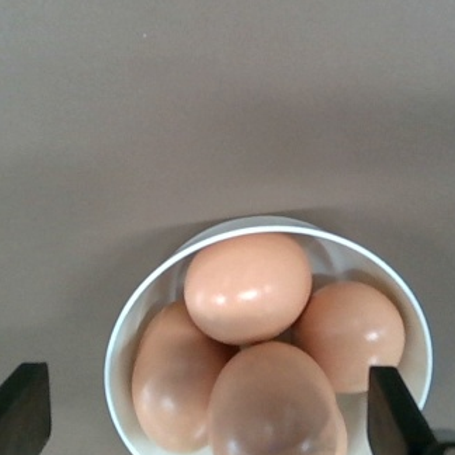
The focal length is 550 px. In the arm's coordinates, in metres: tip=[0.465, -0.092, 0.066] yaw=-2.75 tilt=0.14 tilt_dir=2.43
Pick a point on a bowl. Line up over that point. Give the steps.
Bowl: pixel (337, 257)
Where the gripper would land: (212, 338)
Offset right in the image ≈ 0.049 m
Offset up in the image ≈ 0.017 m
Image right, in the arm's axes = (cos(yaw), sin(yaw)) = (cos(-2.75), sin(-2.75)) = (-0.924, -0.382)
Image up, in the arm's axes = (-sin(yaw), cos(yaw)) = (0.382, -0.924)
Move = offset right × image right + offset up × image up = 0.049 × (-0.924, -0.382) + 0.017 × (0.382, -0.924) = (-0.039, -0.034) m
New position = tip + move = (0.465, -0.092) + (-0.039, -0.034) = (0.426, -0.126) m
Distance to move = √((-0.039)² + (-0.034)²) = 0.052 m
Lined up to begin with (within 0.02 m)? 0.052 ≥ 0.02, so no
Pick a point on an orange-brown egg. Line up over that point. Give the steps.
Orange-brown egg: pixel (179, 363)
Where the gripper would land: (212, 338)
Offset right in the image ≈ -0.012 m
Offset up in the image ≈ -0.010 m
Image right, in the arm's axes = (cos(yaw), sin(yaw)) = (cos(-2.75), sin(-2.75)) = (-0.924, -0.382)
Image up, in the arm's axes = (-sin(yaw), cos(yaw)) = (0.382, -0.924)
Move = offset right × image right + offset up × image up = -0.012 × (-0.924, -0.382) + (-0.010) × (0.382, -0.924) = (0.007, 0.014) m
New position = tip + move = (0.465, -0.092) + (0.007, 0.014) = (0.472, -0.078) m
Distance to move = √(0.007² + 0.014²) = 0.016 m
Lined up to begin with (within 0.02 m)? 0.016 < 0.02, so yes
